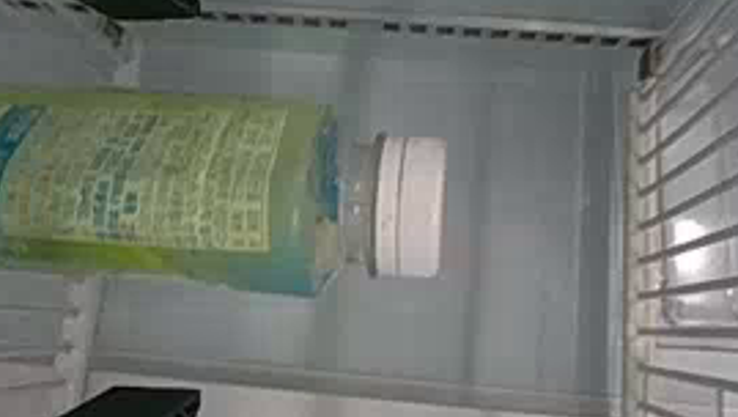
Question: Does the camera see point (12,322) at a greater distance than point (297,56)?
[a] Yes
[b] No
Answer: [b]

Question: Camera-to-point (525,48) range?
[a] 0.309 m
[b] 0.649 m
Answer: [a]

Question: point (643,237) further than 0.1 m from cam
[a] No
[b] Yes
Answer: [b]

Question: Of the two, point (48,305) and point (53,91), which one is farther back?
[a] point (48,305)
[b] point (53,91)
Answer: [a]

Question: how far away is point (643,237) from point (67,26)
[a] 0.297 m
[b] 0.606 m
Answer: [a]

